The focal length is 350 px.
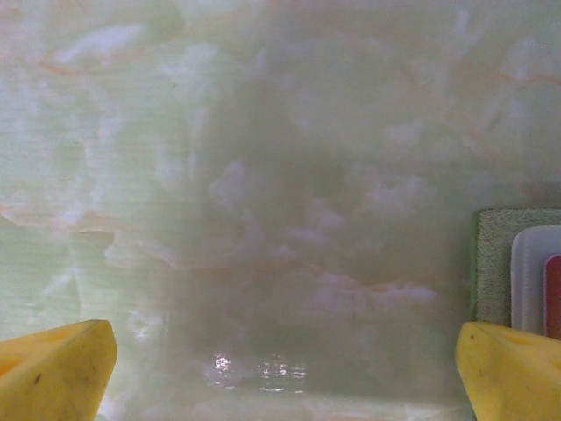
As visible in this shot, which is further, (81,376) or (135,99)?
(135,99)

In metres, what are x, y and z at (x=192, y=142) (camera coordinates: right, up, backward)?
(-0.028, 0.021, -0.108)

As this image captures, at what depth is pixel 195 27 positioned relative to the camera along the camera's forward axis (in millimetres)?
107

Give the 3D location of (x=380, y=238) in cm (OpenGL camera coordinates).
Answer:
(3.0, -0.8, -10.4)

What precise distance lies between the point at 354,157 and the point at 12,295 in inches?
4.84

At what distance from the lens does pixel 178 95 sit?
0.108 m

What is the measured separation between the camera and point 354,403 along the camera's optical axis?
107 millimetres

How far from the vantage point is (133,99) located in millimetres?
109

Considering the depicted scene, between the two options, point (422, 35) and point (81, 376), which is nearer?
point (81, 376)

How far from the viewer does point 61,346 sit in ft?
0.241

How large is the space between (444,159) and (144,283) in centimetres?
10.2

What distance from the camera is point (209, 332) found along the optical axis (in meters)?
0.111

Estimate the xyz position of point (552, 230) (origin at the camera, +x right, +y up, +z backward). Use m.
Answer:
(0.075, -0.005, -0.093)

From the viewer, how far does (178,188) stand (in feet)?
0.359

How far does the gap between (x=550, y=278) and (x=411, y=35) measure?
3.08 inches

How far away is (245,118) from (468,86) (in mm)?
67

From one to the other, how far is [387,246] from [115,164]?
0.090 m

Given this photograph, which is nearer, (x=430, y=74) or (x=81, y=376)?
(x=81, y=376)

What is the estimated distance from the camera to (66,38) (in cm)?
11.1

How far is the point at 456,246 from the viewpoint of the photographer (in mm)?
103

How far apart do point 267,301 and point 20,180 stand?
9.2cm
